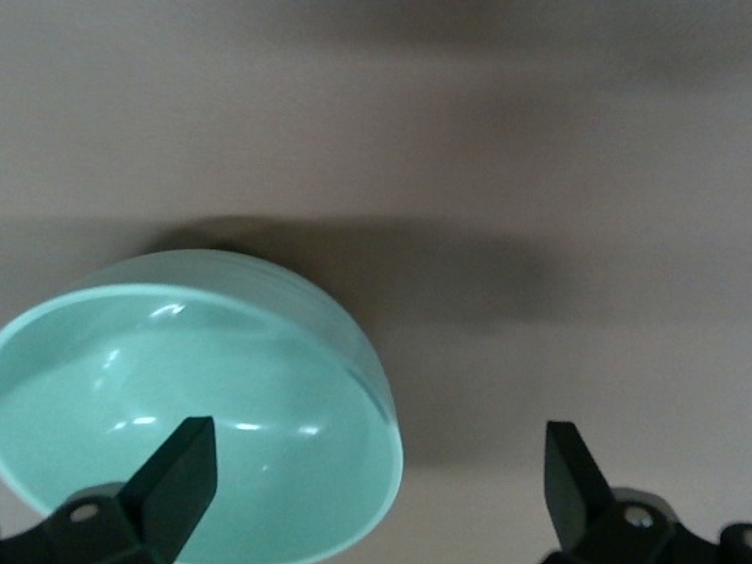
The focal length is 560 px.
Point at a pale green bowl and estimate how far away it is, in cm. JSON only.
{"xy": [173, 335], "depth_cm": 22.0}
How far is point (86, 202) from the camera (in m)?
0.201
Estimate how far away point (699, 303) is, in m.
0.218
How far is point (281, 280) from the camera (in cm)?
17.9
